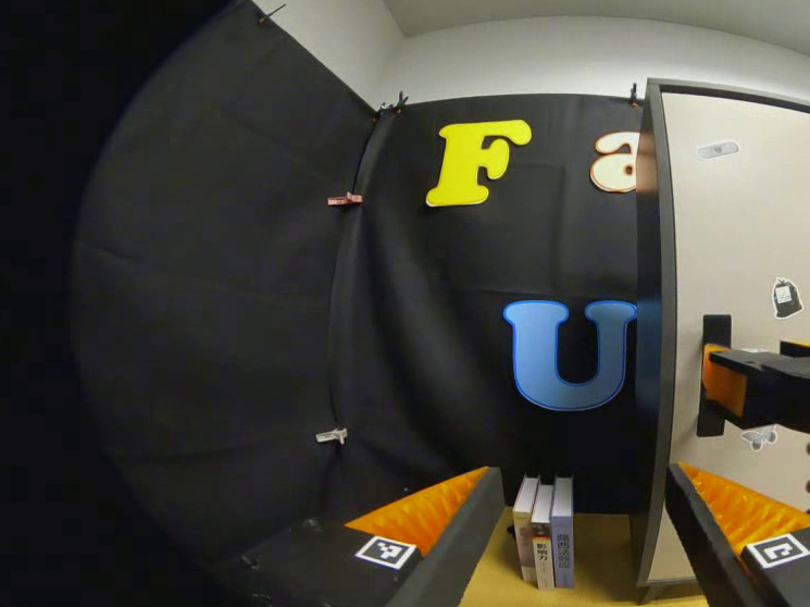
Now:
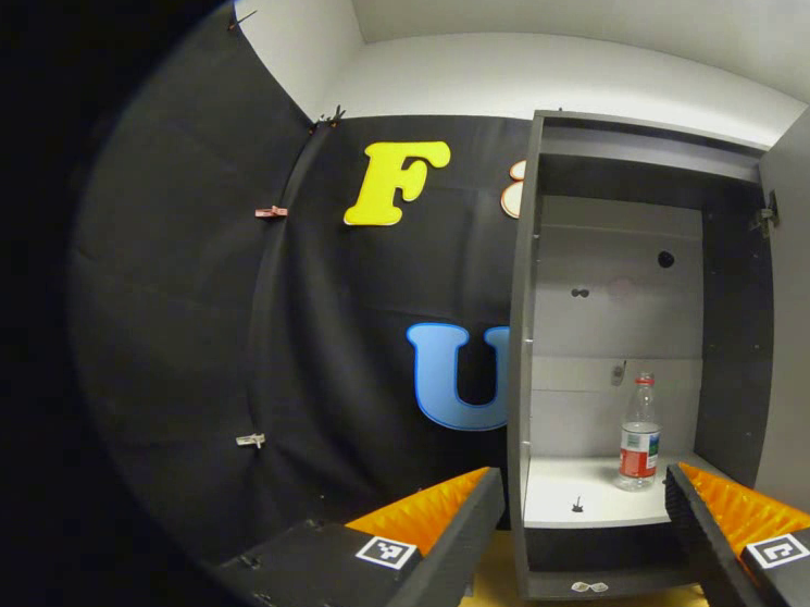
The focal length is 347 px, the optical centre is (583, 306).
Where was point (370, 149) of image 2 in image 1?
[444, 131]
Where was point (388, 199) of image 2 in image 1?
[472, 178]
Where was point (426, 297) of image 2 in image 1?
[521, 274]
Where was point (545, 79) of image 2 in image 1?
[608, 59]
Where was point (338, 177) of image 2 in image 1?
[412, 161]
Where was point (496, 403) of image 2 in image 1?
[599, 380]
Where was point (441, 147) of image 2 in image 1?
[521, 125]
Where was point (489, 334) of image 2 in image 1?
[591, 309]
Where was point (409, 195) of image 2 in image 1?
[494, 173]
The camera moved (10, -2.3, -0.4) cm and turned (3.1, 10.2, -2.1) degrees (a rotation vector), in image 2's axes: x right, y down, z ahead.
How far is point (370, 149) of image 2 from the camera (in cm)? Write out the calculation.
In image 1: (444, 131)
Lens distortion: too large to triangulate
Depth by eye ≈ 81.2 cm
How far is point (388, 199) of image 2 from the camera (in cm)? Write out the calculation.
In image 1: (472, 178)
Lens distortion: too large to triangulate
Depth by eye ≈ 81.2 cm
